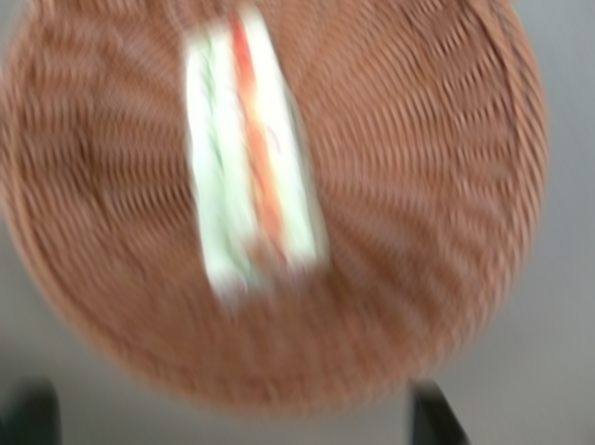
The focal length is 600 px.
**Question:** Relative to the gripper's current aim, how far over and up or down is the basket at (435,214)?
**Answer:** 4.1 inches right, 0.6 inches up

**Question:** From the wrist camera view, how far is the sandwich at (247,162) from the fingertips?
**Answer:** around 5.0 inches

